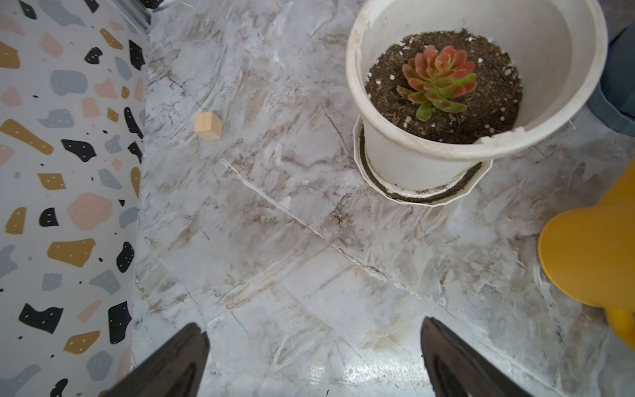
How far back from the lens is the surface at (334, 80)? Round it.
Around 34 cm

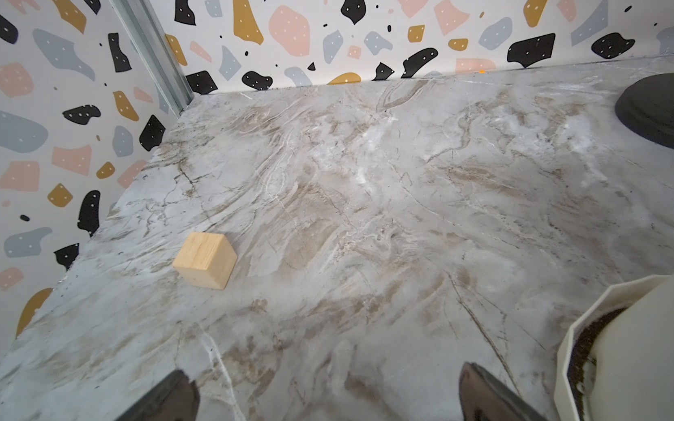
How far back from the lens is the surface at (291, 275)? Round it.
Around 21 cm

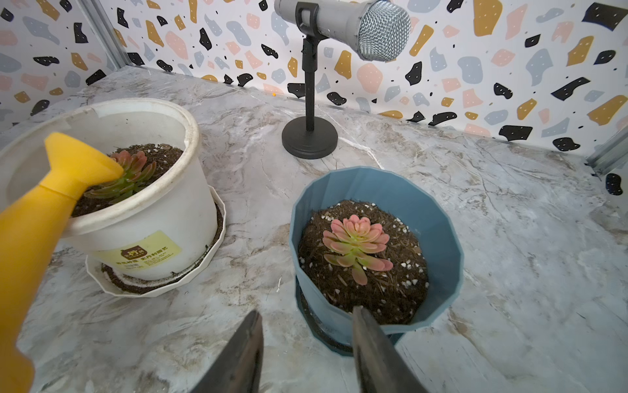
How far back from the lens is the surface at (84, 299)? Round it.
Around 26 cm

